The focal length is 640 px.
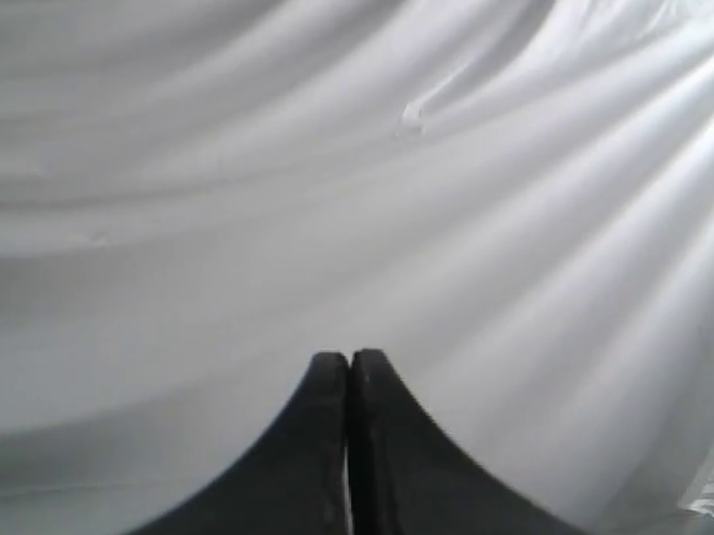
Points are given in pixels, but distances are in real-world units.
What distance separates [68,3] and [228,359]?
0.512m

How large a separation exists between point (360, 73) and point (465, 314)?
0.366 metres

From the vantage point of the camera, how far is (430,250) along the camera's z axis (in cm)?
89.5

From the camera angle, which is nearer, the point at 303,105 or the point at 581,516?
the point at 303,105

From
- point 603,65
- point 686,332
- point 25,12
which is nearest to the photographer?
point 25,12

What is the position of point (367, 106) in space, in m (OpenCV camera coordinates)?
(0.014, -0.217, 0.856)

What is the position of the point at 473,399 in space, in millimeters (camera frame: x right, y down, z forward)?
(171, 194, 945)

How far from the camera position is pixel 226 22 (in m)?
0.827

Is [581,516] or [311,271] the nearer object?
[311,271]

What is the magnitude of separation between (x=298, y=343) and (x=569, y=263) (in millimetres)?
402

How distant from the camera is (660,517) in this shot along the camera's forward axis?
101.0cm

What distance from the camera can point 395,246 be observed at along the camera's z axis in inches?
35.05

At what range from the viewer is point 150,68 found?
0.828m

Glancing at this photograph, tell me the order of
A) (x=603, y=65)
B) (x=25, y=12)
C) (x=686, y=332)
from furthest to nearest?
1. (x=686, y=332)
2. (x=603, y=65)
3. (x=25, y=12)

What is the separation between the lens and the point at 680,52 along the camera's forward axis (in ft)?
2.915

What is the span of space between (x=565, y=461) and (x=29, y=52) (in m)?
0.942

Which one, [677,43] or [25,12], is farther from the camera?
[677,43]

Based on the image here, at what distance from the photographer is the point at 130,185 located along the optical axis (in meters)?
0.846

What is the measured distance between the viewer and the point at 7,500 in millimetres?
917

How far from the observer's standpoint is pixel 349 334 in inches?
35.79

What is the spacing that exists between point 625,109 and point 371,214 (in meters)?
0.381

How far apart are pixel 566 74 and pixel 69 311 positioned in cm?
75.1

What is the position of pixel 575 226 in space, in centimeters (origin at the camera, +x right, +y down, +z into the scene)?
(30.9, -5.9, 90.9)
